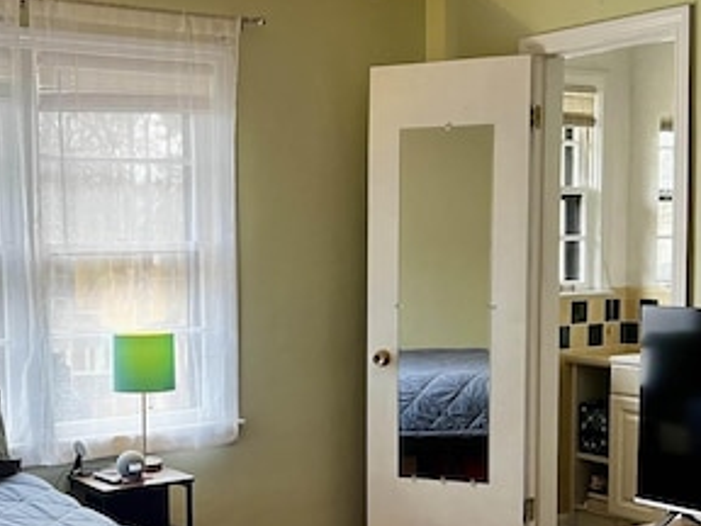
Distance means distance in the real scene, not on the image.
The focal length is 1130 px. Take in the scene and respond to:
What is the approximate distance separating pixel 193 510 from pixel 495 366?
1.32 metres

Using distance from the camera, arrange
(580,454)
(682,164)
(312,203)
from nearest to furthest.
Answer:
(682,164), (312,203), (580,454)

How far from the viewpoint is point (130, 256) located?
13.7ft

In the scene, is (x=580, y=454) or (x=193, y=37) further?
(x=580, y=454)

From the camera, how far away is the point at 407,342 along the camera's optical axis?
4.67m

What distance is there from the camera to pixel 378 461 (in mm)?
4719

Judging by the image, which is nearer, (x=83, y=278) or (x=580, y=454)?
(x=83, y=278)

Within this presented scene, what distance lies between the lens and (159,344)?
12.9 ft

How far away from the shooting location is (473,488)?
457 cm

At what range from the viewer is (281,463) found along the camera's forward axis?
465cm

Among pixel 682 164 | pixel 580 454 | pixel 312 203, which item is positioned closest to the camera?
pixel 682 164

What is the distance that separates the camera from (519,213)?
14.7 ft

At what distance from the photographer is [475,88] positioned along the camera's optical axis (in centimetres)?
457

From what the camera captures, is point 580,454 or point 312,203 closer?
point 312,203

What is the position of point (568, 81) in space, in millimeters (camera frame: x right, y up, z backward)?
(1049, 876, -5734)

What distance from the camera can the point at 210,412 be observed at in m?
4.40

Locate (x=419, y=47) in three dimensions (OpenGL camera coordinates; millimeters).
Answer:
(295, 940, -5101)

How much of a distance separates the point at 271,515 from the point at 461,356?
101 cm

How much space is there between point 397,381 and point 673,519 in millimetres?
1302

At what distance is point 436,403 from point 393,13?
1.69 meters

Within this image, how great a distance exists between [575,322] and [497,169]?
1.41 m

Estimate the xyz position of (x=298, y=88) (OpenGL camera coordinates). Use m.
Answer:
(-0.22, 0.71, -4.68)

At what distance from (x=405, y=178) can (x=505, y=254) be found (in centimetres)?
51
